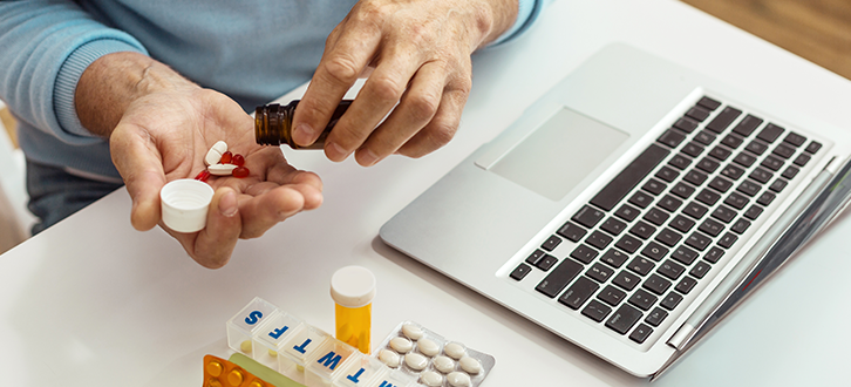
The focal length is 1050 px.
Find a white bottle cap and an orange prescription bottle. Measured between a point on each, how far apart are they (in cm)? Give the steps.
White bottle cap: pixel (185, 204), depth ≈ 73.8 cm
Orange prescription bottle: pixel (353, 305), depth ≈ 70.0 cm
Gap in the image plane ≈ 13.8 cm
Depth gap = 73.8 − 70.0 = 3.8 cm
Distance = √(gap in the image plane² + depth gap²) = √(13.8² + 3.8²) = 14.3 cm
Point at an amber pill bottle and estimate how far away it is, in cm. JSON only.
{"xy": [283, 124], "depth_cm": 78.3}
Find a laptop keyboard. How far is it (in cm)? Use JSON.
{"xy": [667, 217], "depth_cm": 85.2}
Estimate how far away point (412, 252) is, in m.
0.823
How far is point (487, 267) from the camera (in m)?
0.808
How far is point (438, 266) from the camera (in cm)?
81.1
